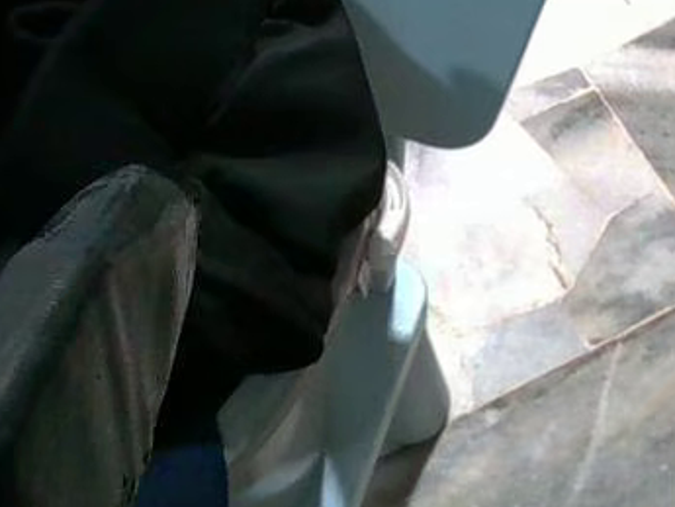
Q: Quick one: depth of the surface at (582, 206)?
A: 89.3 cm
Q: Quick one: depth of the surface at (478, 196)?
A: 91.1 cm
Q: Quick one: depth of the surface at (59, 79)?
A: 21.8 cm
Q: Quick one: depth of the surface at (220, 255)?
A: 21.7 cm
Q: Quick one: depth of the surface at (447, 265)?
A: 87.6 cm
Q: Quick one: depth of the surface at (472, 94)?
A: 37.7 cm
